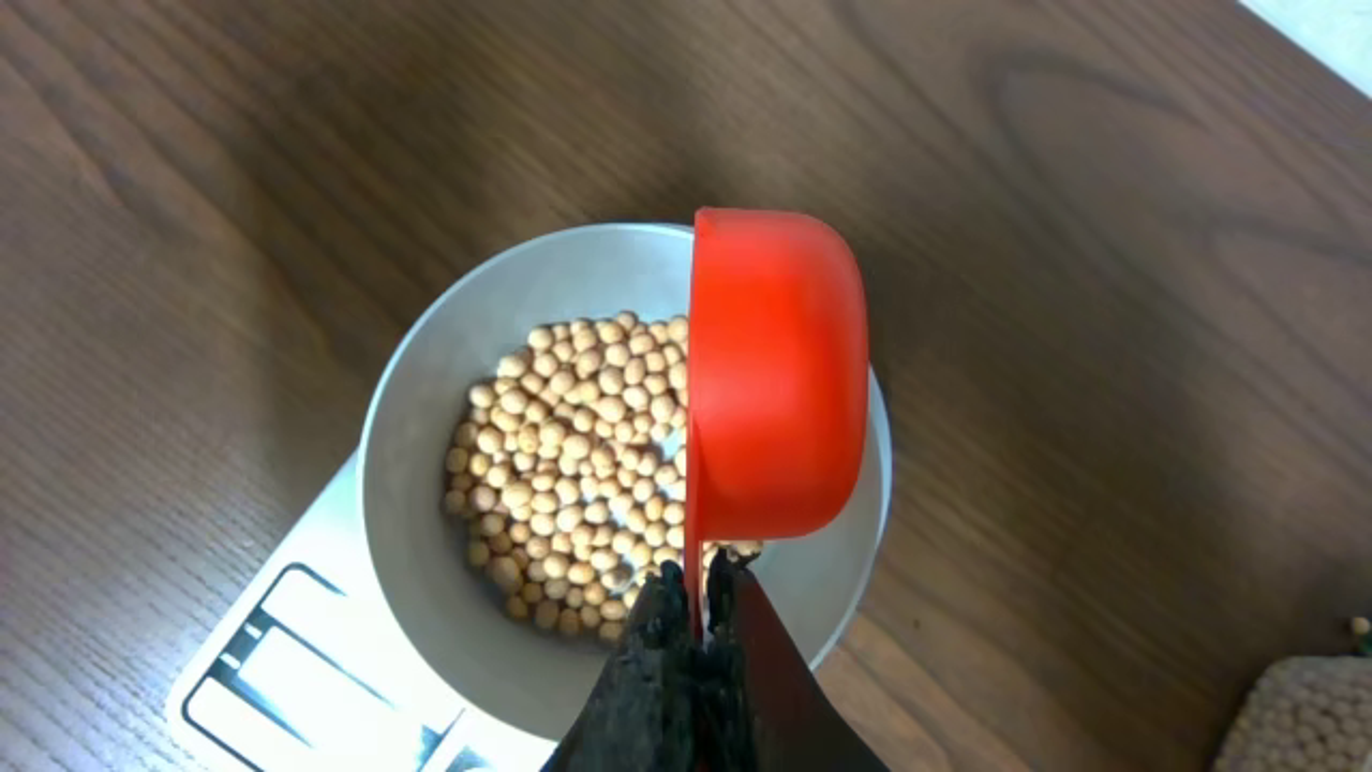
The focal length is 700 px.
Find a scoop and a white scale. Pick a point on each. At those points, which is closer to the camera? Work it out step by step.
Scoop: pixel (779, 309), depth ≈ 9.9 cm
White scale: pixel (307, 693), depth ≈ 20.3 cm
Depths: 9.9 < 20.3
Closer to the camera: scoop
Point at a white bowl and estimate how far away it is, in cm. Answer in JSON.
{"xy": [588, 271], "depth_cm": 18.1}
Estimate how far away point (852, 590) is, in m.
0.162
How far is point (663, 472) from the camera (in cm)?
19.6
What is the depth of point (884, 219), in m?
0.271
